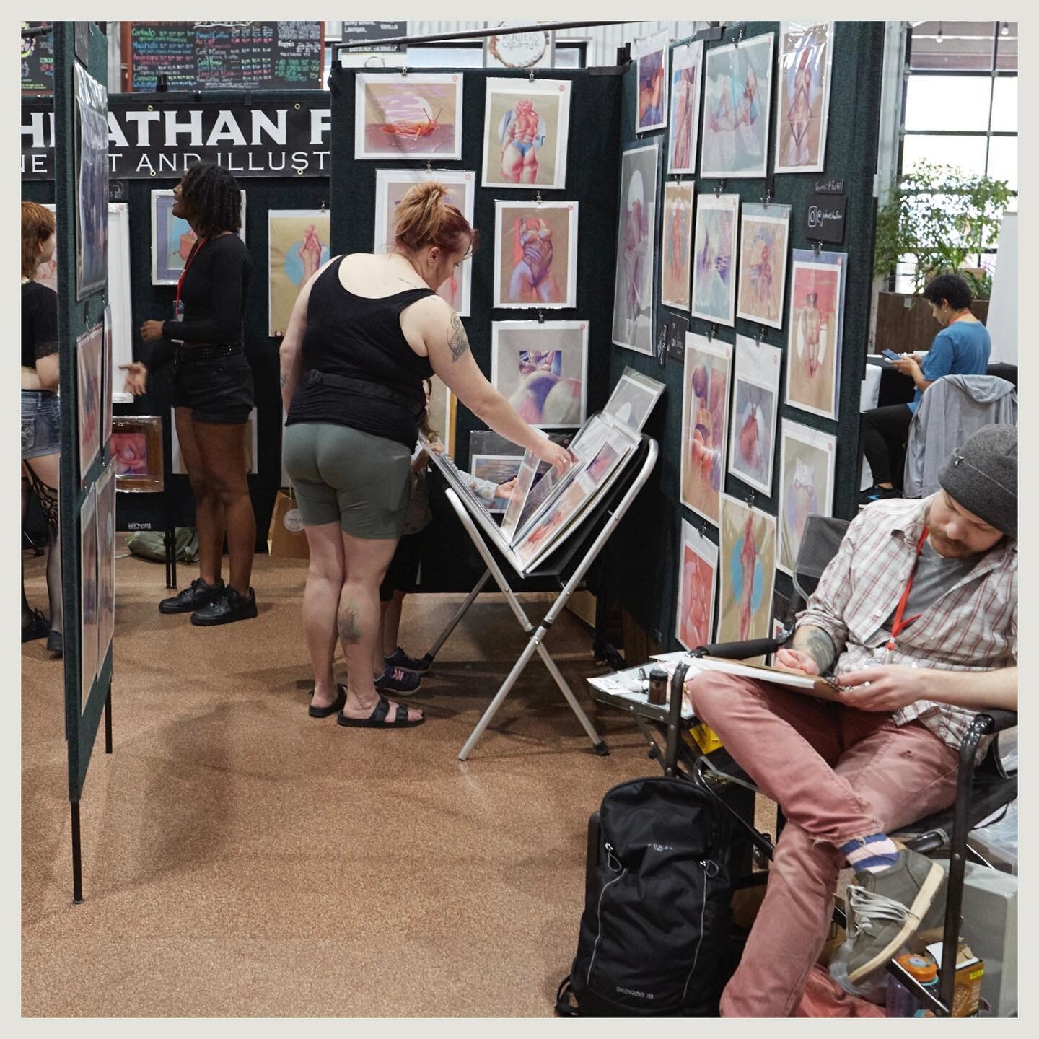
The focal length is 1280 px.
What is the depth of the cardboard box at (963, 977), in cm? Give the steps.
Endpoints: (939, 930), (970, 1016)
Physical size ≈ 16.4 cm
Size in pixels = √((970 − 939)² + (1016 − 930)²) = 91 px
Distance from the camera = focal length × physical size ÷ size in pixels = 1280 × 16.4 ÷ 91 = 230.7 cm
